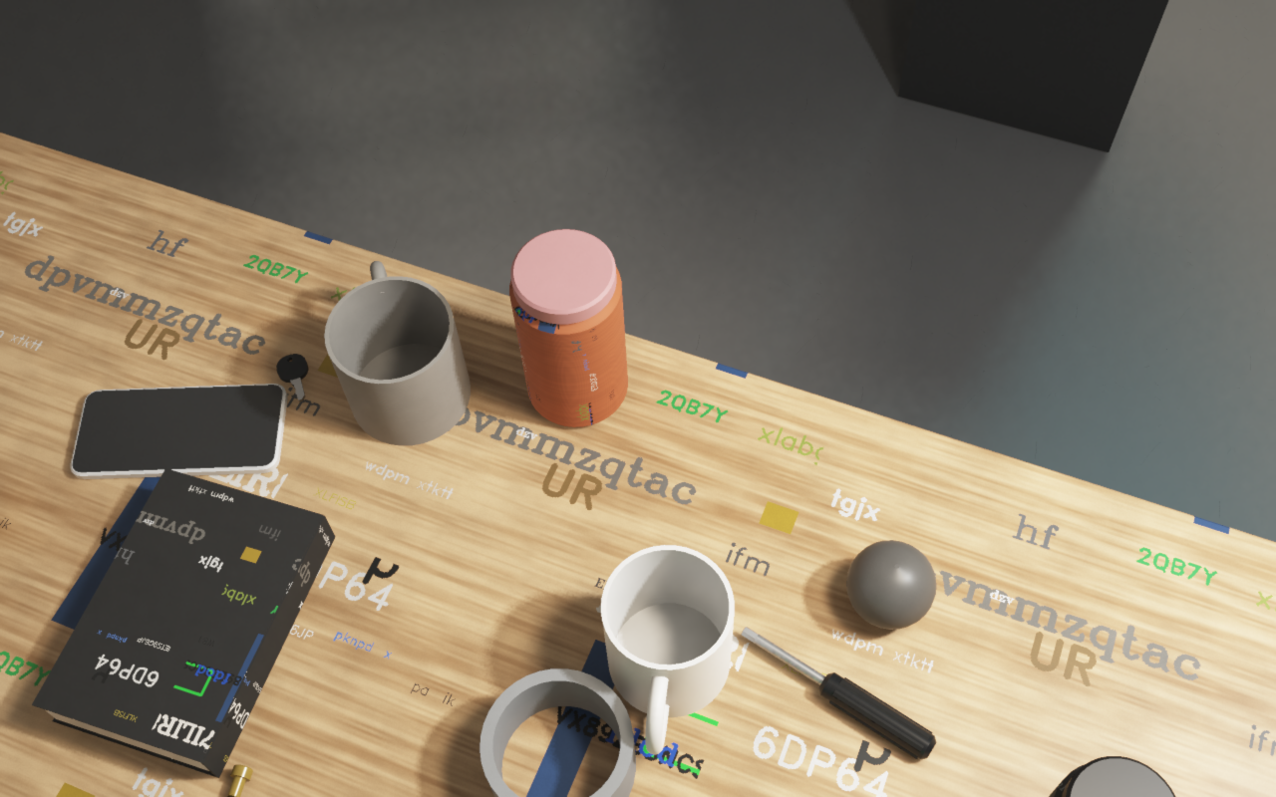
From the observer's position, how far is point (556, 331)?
0.87 metres

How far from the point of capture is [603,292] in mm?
861

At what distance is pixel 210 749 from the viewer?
833mm

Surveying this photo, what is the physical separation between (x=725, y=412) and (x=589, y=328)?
154mm

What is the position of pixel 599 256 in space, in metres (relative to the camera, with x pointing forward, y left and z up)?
(0.875, 0.024, 0.091)

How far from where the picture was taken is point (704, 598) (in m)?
0.87

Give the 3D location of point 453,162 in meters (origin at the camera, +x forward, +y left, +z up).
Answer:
(2.164, 0.292, 0.372)

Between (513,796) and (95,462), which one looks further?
(95,462)

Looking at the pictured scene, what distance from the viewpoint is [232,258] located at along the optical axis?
106.5cm

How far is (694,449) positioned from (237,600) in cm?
32.3

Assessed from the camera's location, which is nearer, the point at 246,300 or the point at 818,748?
the point at 818,748

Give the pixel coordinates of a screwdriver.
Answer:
(858,703)

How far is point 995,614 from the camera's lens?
2.940 ft

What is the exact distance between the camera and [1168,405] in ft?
6.23

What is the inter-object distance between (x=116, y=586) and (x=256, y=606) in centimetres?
9.5

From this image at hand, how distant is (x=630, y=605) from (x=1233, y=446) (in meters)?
1.28

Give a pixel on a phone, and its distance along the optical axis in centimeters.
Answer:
(179, 431), 97.6 centimeters

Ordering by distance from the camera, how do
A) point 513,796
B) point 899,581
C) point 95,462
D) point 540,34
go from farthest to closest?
point 540,34 > point 95,462 > point 899,581 > point 513,796

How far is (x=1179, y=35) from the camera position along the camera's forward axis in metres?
2.26
